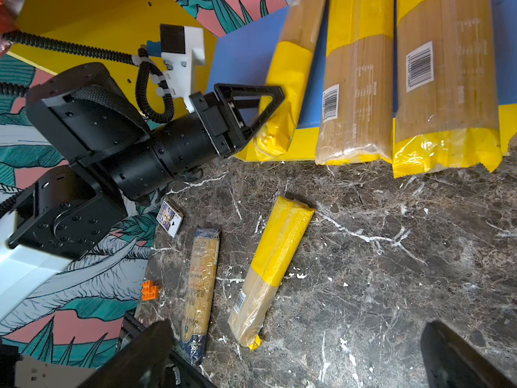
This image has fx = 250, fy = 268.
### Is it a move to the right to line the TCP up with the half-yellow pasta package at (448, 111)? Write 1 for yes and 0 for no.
1

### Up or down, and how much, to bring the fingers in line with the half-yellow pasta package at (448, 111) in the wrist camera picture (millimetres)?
49 millimeters up

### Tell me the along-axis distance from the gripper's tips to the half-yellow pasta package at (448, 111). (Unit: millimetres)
152 millimeters

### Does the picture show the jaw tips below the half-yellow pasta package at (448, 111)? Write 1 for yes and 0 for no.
1

